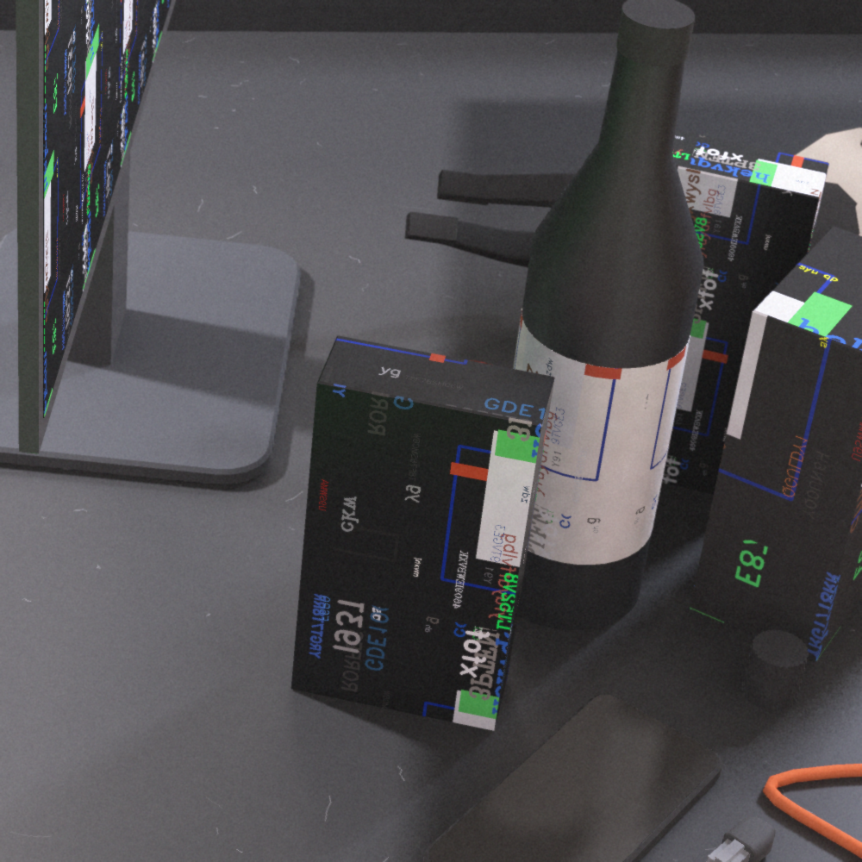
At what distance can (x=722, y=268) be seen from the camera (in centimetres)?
111.6

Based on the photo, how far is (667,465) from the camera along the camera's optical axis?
3.897 feet

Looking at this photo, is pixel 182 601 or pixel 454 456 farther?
pixel 182 601

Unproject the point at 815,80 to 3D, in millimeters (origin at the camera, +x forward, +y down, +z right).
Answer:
(1592, -241, 264)

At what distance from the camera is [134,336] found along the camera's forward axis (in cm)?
123.8

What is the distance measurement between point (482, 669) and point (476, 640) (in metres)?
0.02

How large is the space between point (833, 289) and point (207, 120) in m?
0.55

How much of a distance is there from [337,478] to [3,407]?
275 millimetres

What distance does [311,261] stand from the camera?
1.34 metres

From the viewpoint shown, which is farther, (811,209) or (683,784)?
(811,209)

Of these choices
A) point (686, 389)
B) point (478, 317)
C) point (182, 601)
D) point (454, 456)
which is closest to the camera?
point (454, 456)

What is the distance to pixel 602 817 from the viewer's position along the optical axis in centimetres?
98.2

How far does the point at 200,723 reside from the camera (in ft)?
3.33

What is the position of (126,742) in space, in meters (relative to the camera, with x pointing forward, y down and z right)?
(1.002, 0.135, -0.132)

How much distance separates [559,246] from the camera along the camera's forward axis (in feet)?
3.26

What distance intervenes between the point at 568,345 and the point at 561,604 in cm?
14.2

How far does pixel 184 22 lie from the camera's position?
1555 millimetres
